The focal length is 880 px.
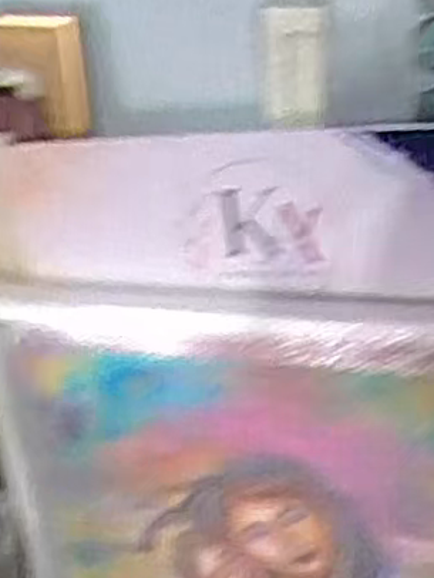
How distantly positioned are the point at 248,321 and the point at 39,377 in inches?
11.68

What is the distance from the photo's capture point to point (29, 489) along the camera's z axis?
1224 millimetres

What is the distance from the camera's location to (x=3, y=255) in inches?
46.05

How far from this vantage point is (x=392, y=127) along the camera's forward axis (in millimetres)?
913

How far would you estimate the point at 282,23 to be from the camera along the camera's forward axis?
0.93 metres

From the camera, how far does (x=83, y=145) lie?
3.351ft

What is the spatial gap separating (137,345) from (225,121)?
0.955 ft

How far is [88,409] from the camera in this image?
1137 millimetres

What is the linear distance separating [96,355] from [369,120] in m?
0.44

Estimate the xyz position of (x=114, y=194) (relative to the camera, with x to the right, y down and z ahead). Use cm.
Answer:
(-11.7, -10.7, 105.1)

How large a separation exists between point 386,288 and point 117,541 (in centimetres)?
54.2

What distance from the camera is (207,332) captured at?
104.6 cm

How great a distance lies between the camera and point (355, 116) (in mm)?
927

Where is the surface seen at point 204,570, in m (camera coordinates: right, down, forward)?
(-0.019, 0.406, 1.232)

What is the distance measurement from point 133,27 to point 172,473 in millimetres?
633

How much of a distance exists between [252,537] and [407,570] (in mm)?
217

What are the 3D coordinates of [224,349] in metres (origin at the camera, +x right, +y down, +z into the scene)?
(0.009, 0.074, 1.051)

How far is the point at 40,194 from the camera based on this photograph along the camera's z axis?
1.06 metres
